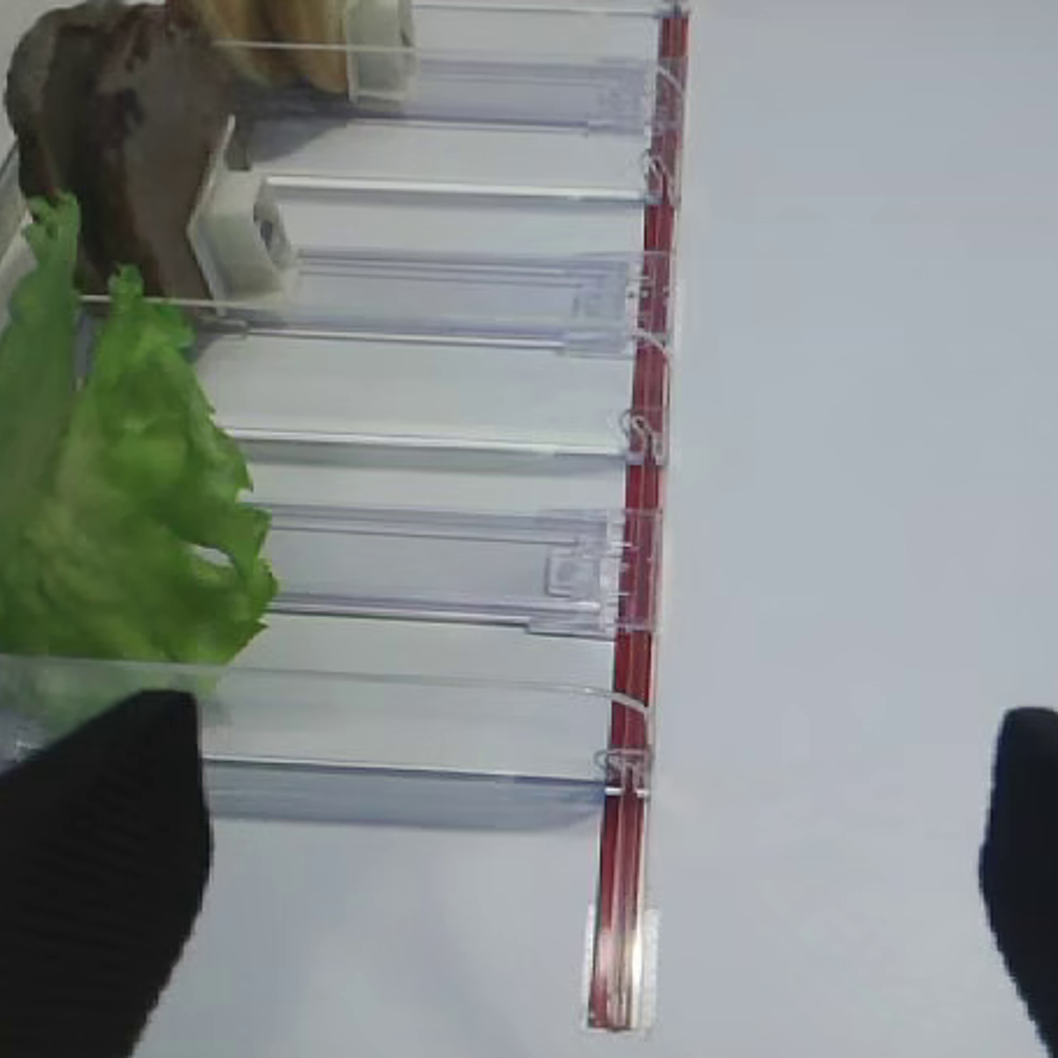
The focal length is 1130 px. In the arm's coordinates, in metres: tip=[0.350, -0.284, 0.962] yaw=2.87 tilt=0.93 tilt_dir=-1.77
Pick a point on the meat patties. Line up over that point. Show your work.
Meat patties: pixel (122, 117)
Going straight down, the gripper lands at: (668, 1007)
Offset right in the image ≈ -0.137 m
Offset up in the image ≈ 0.207 m
Image right, in the arm's axes = (cos(yaw), sin(yaw)) = (cos(2.87), sin(2.87)) = (-0.963, 0.268)
Image up, in the arm's axes = (-sin(yaw), cos(yaw)) = (-0.268, -0.963)
Move = offset right * image right + offset up * image up = -0.137 * (-0.963, 0.268) + 0.207 * (-0.268, -0.963) = (0.076, -0.236) m
New position = tip + move = (0.350, -0.284) + (0.076, -0.236) = (0.426, -0.520) m
Distance to move = sqrt(0.076^2 + (-0.236)^2) = 0.248 m
Lined up before moving (within 0.02 m)? 0.248 >= 0.02, so no
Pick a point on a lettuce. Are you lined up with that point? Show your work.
Lettuce: pixel (82, 501)
Going straight down, the gripper lands at: (668, 1007)
Offset right in the image ≈ -0.132 m
Offset up in the image ≈ 0.102 m
Image right, in the arm's axes = (cos(yaw), sin(yaw)) = (cos(2.87), sin(2.87)) = (-0.963, 0.268)
Image up, in the arm's axes = (-sin(yaw), cos(yaw)) = (-0.268, -0.963)
Move = offset right * image right + offset up * image up = -0.132 * (-0.963, 0.268) + 0.102 * (-0.268, -0.963) = (0.100, -0.134) m
New position = tip + move = (0.350, -0.284) + (0.100, -0.134) = (0.450, -0.418) m
Distance to move = sqrt(0.100^2 + (-0.134)^2) = 0.167 m
Lined up (within 0.02 m)? 0.167 >= 0.02, so no
